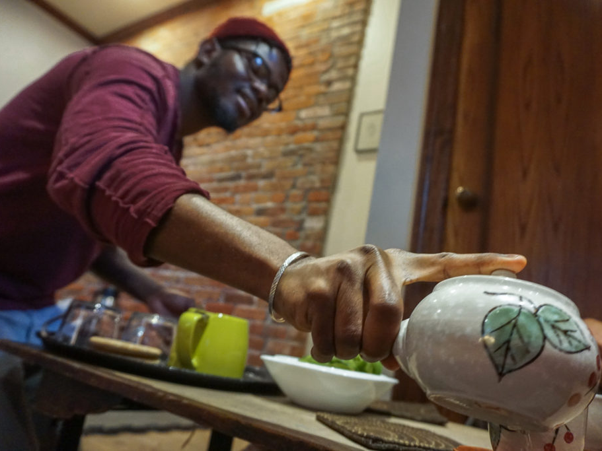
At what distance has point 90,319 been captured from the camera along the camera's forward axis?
87 centimetres

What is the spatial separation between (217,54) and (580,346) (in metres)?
1.40

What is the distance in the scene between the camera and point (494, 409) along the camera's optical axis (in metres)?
0.27

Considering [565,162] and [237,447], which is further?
[237,447]

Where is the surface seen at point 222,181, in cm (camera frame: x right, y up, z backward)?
(-46, 25, -253)

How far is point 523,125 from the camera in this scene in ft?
4.30

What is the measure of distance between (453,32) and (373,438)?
154cm

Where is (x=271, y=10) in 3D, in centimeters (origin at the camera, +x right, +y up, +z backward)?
(-19, 135, -273)

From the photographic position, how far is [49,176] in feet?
1.99

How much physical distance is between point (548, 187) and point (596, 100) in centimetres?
28

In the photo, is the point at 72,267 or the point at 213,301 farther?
the point at 213,301

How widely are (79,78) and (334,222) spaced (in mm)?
1341

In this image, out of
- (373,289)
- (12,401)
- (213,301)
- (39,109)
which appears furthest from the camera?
(213,301)

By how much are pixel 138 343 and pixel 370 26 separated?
198cm

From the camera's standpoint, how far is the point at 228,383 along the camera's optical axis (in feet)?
2.04

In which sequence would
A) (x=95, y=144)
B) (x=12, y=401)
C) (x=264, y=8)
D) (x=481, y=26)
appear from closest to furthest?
1. (x=95, y=144)
2. (x=12, y=401)
3. (x=481, y=26)
4. (x=264, y=8)

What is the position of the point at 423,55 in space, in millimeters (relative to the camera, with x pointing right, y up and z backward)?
(452, 627, -1594)

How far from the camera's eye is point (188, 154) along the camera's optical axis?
279 cm

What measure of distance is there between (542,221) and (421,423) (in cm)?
79

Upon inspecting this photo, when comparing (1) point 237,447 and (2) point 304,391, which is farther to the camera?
(1) point 237,447

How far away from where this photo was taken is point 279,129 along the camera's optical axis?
2.38 m

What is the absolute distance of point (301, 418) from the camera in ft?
1.62

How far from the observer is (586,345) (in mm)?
273
